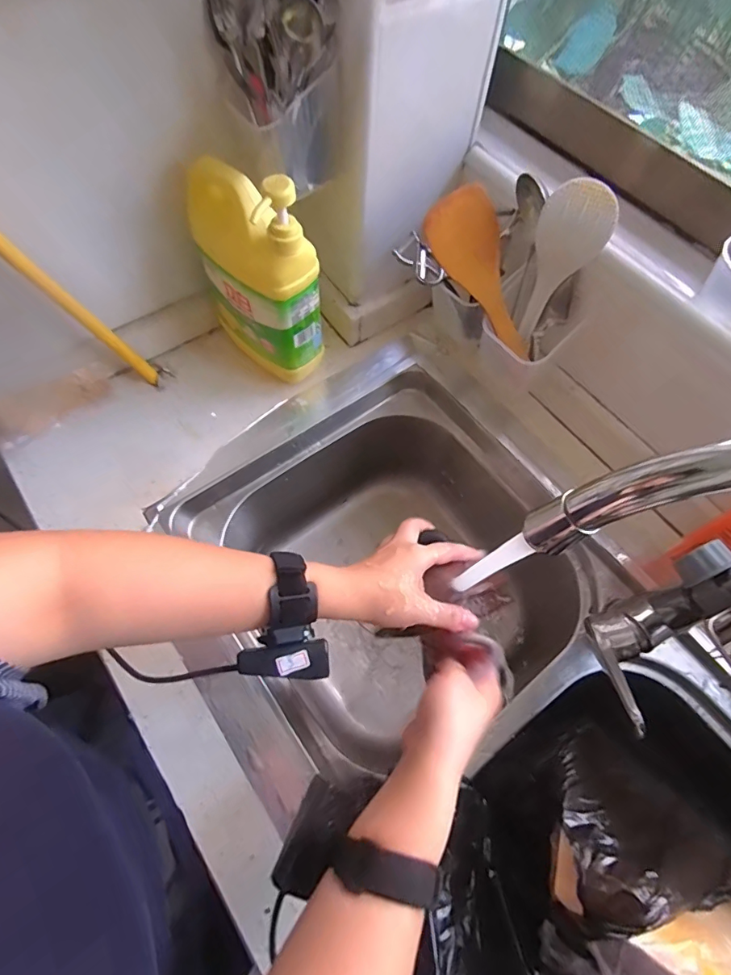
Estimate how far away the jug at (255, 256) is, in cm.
52.8
